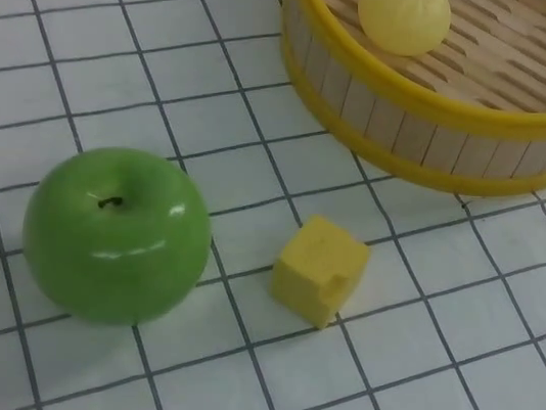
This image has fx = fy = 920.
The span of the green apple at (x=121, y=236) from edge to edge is 7.9 centimetres.
